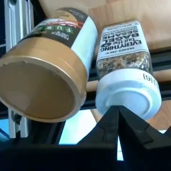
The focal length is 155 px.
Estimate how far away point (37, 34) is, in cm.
10.9
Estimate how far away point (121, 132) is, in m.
0.09
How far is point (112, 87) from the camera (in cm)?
10.1
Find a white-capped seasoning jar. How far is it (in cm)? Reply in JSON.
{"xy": [127, 71], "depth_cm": 10.3}
